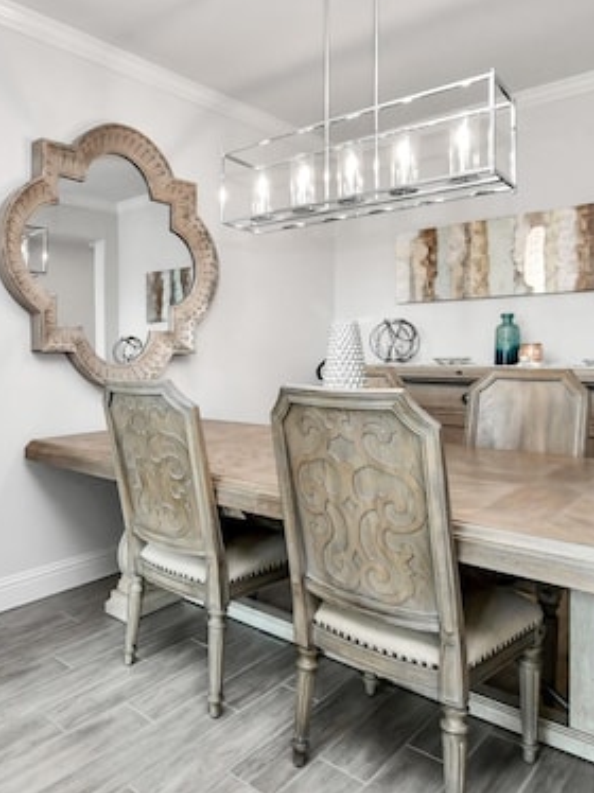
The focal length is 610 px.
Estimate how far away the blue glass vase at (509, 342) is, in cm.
357.6
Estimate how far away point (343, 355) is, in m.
2.273
